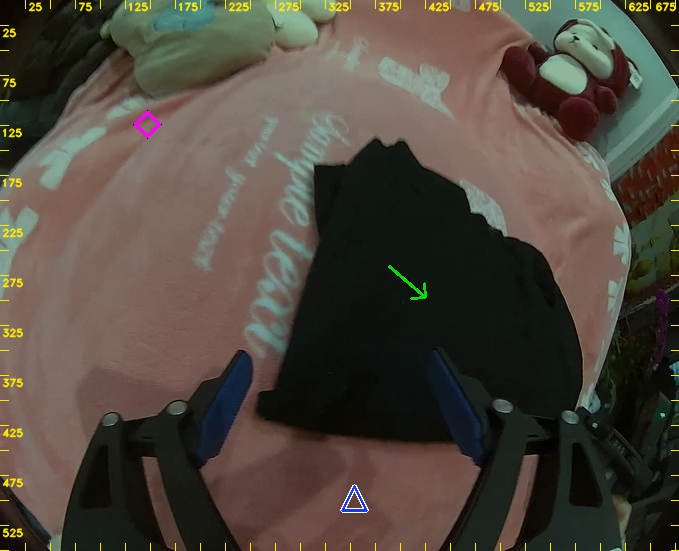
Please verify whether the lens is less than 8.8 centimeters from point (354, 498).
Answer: no
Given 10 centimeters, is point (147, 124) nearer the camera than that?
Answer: no
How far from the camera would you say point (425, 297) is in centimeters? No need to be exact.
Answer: around 18 centimeters
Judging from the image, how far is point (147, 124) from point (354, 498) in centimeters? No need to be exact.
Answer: around 43 centimeters
